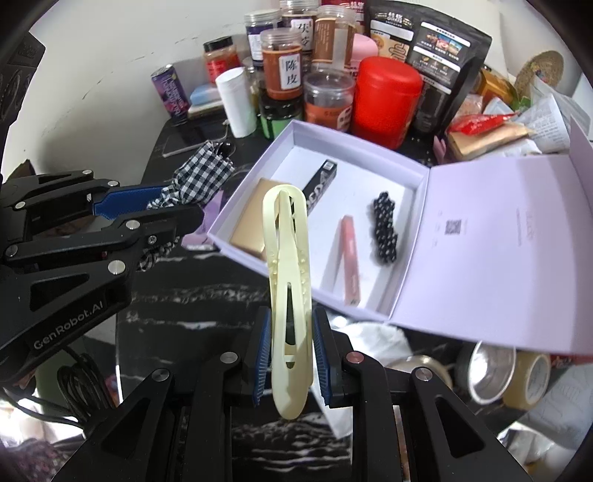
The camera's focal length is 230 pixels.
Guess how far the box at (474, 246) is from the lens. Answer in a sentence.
The z-distance from the camera to the box at (474, 246) is 6.5 in.
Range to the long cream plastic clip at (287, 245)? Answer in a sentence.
Seen from the camera, the long cream plastic clip at (287, 245) lies at a depth of 4.3 in.
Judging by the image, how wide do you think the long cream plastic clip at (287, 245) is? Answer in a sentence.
In reality, the long cream plastic clip at (287, 245) is 0.8 in wide.
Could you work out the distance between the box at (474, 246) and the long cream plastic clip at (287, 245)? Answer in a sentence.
The long cream plastic clip at (287, 245) lies at a distance from the box at (474, 246) of about 7.2 in.
